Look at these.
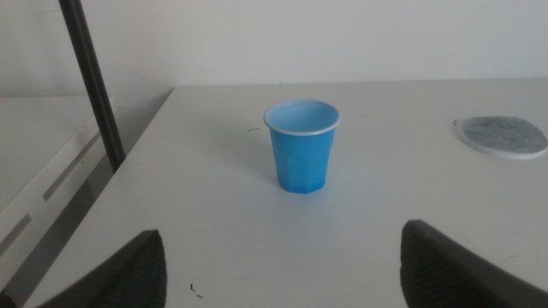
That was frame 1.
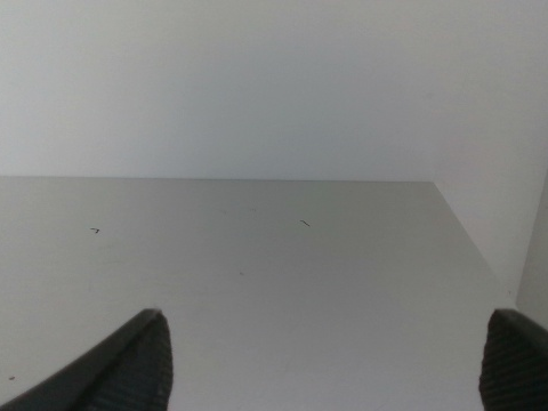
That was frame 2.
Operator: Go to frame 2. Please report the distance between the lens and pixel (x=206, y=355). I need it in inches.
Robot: approx. 14.8 inches
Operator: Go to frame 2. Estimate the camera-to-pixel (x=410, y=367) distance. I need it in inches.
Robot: approx. 14.3 inches
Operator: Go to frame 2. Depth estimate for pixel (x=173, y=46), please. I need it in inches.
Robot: approx. 23.3 inches
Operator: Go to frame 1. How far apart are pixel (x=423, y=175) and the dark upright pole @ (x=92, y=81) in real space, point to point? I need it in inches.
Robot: approx. 14.5 inches
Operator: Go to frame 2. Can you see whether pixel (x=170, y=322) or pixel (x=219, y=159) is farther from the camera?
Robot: pixel (x=219, y=159)
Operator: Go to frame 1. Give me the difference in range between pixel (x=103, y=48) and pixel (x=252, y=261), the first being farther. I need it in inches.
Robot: approx. 12.4 inches
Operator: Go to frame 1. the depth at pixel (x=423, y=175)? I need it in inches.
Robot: approx. 16.1 inches
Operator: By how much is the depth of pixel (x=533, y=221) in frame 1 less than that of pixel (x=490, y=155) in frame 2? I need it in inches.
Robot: 12.0 inches
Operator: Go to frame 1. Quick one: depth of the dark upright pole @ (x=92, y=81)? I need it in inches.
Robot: approx. 16.6 inches
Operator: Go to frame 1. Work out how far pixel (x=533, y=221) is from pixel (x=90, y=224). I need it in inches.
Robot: approx. 15.8 inches
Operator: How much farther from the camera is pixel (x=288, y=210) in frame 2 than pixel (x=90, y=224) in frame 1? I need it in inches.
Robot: 8.6 inches
